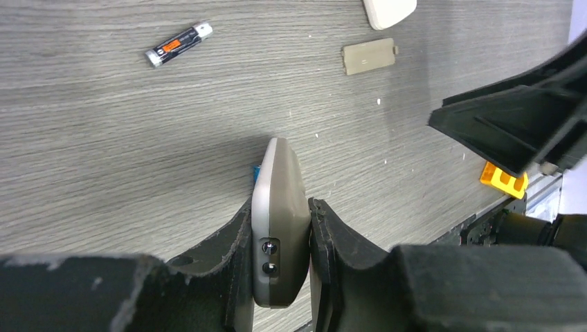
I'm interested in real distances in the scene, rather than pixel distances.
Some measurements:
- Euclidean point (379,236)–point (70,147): 281 millimetres
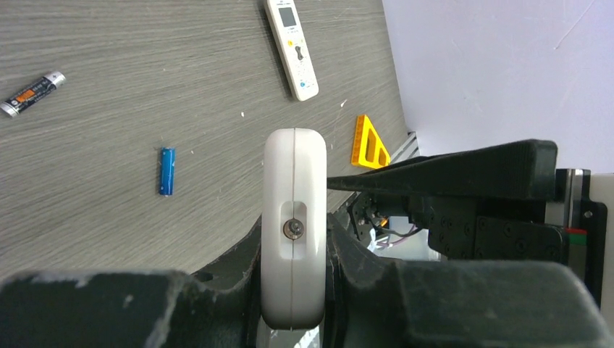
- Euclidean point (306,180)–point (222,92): 285 millimetres
